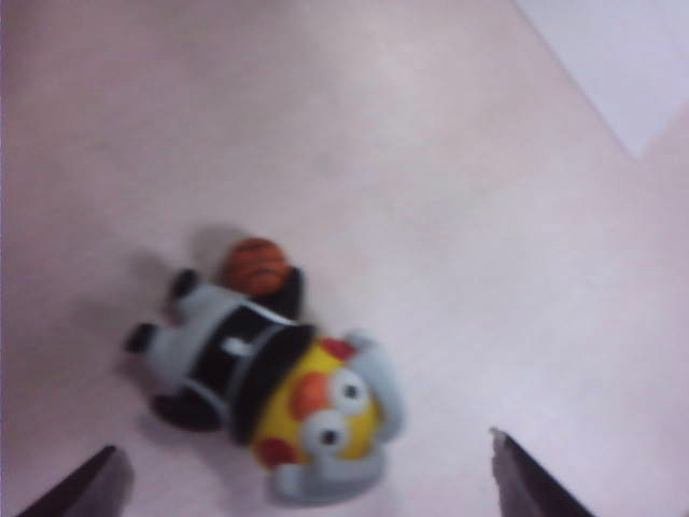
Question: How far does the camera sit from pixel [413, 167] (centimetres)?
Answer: About 13.6 cm.

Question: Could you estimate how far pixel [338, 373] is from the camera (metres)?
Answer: 0.108 m, roughly.

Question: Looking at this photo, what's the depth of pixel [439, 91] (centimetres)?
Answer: It's about 13.8 cm away.

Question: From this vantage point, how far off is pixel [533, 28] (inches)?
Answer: Maybe 5.7 in.

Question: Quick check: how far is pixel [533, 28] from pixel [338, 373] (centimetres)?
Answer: It comes to 11.5 cm.

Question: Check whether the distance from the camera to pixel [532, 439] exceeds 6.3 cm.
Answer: yes

